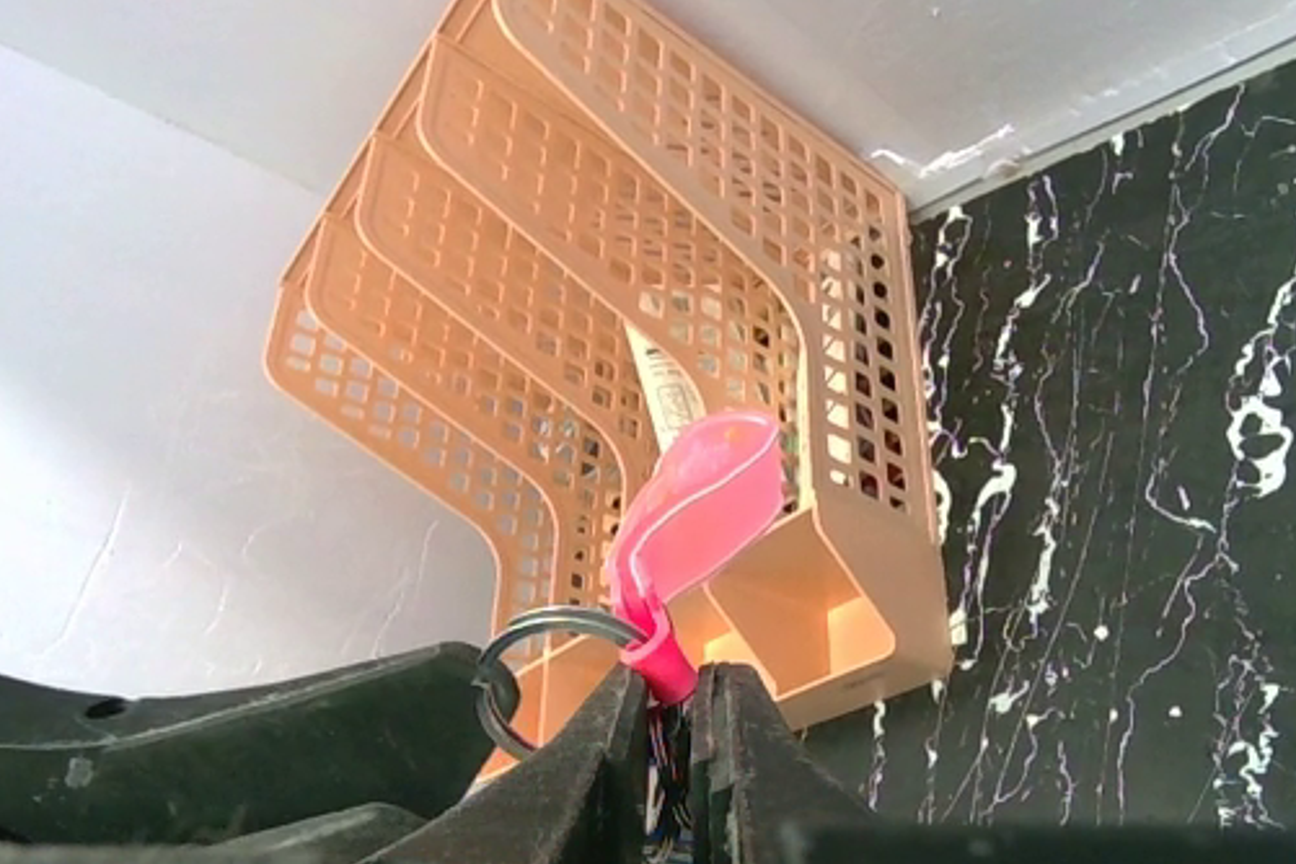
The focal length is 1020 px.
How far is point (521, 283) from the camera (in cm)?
61.9
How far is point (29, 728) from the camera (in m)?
0.181
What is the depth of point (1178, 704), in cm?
39.6
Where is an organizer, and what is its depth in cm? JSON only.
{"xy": [570, 182], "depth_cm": 56.3}
